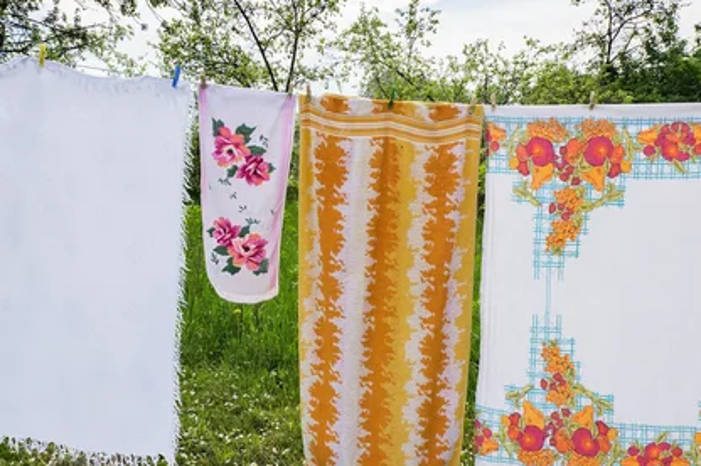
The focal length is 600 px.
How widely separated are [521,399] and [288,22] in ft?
15.6

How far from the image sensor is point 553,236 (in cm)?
184

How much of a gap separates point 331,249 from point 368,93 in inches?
204

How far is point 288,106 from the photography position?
2.00 metres

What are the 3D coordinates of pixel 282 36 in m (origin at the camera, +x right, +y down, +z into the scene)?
(-0.68, -1.96, 6.03)

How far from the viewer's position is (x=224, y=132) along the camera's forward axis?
1.99m

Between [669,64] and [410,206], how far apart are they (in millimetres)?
10674

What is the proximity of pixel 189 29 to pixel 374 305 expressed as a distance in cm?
476

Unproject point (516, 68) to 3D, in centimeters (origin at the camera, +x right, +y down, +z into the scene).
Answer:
(182, -182, 671)

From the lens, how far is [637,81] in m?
10.6

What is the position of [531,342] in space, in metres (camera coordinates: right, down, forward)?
(0.56, 0.34, 1.88)

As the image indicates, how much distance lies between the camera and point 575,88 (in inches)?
266

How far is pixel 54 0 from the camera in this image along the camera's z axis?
18.6 feet

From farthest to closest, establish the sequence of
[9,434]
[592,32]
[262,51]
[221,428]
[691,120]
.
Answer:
[592,32]
[262,51]
[221,428]
[9,434]
[691,120]

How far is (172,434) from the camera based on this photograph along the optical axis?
6.68 feet

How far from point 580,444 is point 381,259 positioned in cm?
84

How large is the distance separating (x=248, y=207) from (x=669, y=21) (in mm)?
8900

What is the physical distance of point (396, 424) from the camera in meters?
1.96

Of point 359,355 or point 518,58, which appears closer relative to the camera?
point 359,355

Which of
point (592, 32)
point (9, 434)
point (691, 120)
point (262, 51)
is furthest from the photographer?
point (592, 32)

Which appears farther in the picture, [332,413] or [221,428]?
[221,428]

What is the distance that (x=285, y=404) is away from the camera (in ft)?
10.9

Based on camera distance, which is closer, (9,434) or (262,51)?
(9,434)
